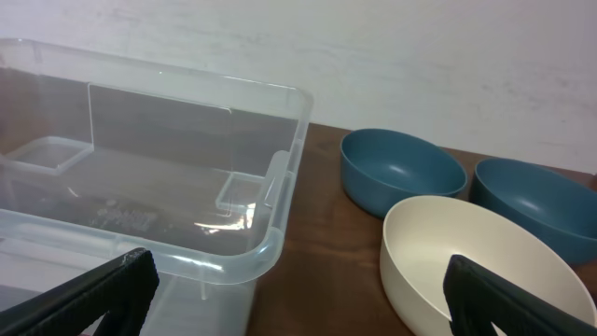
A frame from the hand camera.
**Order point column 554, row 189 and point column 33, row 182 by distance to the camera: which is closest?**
Point column 33, row 182.

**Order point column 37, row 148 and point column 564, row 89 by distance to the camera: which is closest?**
Point column 37, row 148.

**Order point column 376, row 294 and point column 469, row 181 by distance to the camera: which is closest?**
Point column 376, row 294.

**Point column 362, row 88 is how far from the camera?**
0.570m.

